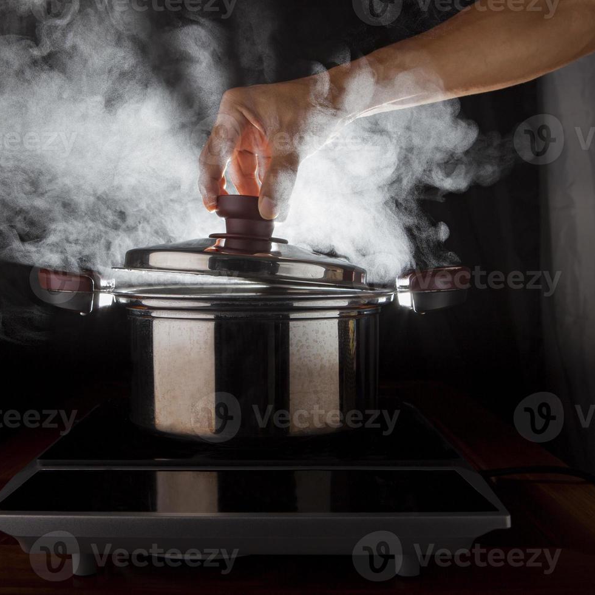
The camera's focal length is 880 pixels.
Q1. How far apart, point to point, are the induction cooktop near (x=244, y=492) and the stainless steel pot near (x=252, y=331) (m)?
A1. roughly 0.137m

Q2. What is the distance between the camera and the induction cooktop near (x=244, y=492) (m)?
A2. roughly 0.606m

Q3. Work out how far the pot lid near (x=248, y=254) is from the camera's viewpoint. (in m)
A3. roughly 0.695m

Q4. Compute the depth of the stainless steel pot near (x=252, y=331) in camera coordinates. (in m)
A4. roughly 0.691m

